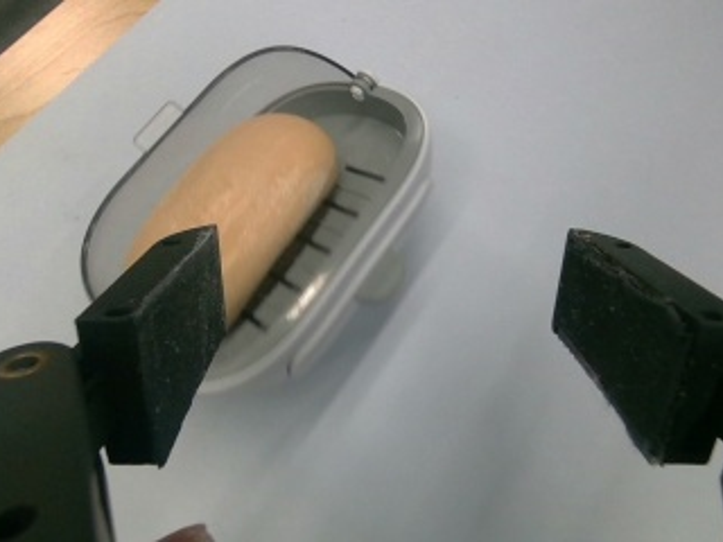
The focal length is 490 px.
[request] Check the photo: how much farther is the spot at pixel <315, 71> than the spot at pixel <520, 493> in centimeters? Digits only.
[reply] 3.1
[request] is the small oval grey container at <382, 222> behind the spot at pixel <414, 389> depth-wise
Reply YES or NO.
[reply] NO
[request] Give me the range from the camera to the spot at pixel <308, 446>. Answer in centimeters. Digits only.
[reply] 19.5
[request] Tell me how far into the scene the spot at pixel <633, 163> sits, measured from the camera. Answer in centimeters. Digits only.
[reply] 22.6
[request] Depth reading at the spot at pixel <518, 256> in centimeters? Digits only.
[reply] 21.6
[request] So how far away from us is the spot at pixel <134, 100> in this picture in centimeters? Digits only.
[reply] 24.2
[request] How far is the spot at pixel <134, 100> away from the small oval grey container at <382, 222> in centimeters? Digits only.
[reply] 15.4
